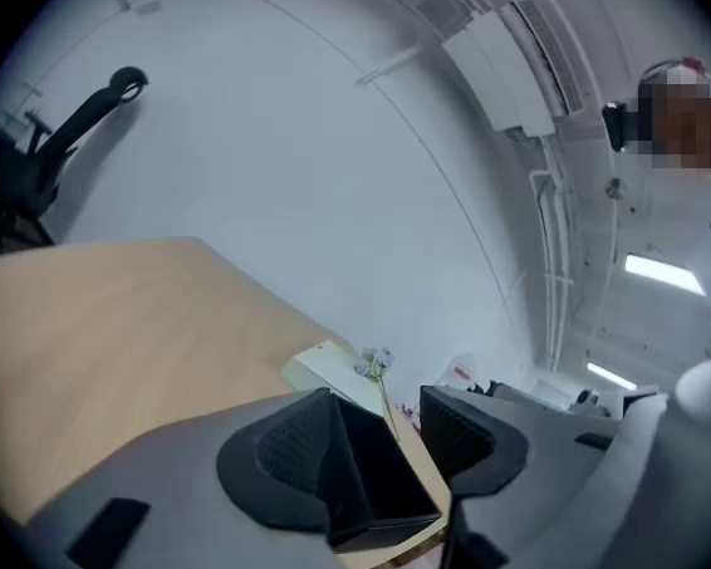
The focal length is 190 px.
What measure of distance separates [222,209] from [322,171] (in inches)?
20.55

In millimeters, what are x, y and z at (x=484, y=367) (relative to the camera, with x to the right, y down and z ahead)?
(1629, 1057, 1971)

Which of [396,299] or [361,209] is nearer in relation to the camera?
[361,209]

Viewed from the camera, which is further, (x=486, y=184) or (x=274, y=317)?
(x=486, y=184)

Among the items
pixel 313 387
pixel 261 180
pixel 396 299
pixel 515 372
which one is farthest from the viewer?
pixel 515 372

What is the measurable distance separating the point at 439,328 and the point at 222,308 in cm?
150.6

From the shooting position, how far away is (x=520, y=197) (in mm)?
1603

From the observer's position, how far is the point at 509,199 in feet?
5.02

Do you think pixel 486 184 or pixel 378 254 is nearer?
pixel 378 254

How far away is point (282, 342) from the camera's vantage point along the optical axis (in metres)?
0.52

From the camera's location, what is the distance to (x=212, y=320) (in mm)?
367

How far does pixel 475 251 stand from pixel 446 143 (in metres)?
0.92

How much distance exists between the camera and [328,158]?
915mm

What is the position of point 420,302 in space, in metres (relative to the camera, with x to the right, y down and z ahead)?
(0.474, 0.128, 1.337)

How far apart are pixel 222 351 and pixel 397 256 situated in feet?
3.49

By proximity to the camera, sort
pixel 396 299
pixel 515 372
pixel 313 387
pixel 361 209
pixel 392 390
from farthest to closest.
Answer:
pixel 515 372 > pixel 392 390 > pixel 396 299 > pixel 361 209 > pixel 313 387

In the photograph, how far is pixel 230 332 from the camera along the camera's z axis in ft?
1.26

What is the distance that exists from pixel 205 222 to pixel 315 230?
54.6 cm

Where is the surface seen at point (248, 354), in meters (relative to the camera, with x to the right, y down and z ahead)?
(-0.227, 0.144, 0.361)

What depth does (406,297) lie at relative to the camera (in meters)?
1.28

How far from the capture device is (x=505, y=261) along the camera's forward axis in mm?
1690

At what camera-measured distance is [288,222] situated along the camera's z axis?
3.016 feet

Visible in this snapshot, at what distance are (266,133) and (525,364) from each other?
480.3 cm
